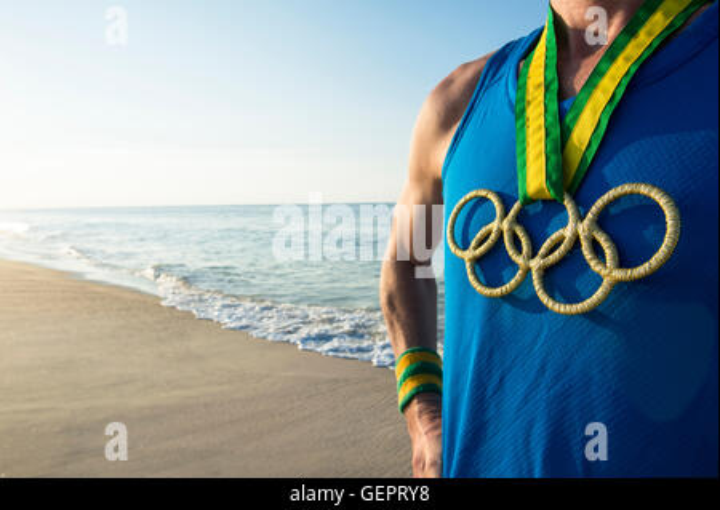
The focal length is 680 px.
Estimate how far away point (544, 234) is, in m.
0.796
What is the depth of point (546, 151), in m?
0.786
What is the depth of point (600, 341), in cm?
74.5
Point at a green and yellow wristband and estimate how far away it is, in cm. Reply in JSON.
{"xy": [418, 374], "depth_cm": 102.3}
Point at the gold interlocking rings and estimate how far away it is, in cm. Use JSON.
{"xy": [562, 245], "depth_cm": 77.3}
